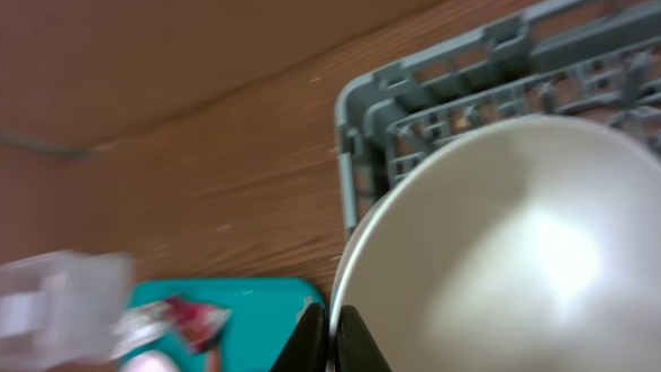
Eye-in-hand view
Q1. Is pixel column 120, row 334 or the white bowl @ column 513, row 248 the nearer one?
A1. white bowl @ column 513, row 248

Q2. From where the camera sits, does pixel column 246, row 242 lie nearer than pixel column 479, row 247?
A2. No

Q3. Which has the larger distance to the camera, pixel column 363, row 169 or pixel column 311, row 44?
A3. pixel column 311, row 44

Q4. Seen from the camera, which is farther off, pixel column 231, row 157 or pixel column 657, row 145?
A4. pixel column 231, row 157

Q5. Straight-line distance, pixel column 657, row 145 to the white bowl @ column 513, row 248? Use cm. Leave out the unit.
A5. 25.6

